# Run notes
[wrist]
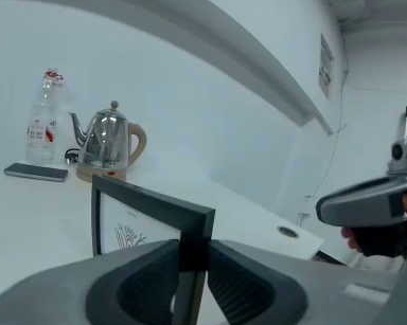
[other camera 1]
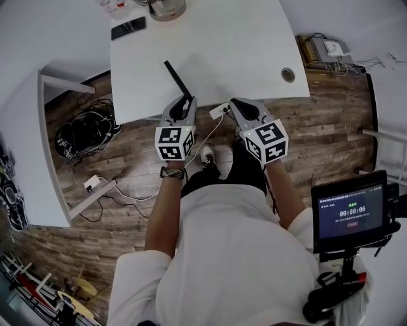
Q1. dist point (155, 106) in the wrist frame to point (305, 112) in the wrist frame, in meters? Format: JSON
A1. {"value_m": 1.44}

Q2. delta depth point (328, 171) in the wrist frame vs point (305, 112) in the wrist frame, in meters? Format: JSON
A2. {"value_m": 0.37}

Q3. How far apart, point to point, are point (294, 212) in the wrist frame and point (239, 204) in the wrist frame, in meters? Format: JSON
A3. {"value_m": 1.50}

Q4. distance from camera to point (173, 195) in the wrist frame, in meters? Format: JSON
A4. {"value_m": 0.49}

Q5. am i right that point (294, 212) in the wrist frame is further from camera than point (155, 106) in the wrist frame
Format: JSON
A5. {"value": true}

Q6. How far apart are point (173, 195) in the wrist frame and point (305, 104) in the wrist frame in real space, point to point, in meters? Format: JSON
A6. {"value_m": 1.35}

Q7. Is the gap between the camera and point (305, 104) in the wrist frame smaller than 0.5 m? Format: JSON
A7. {"value": false}

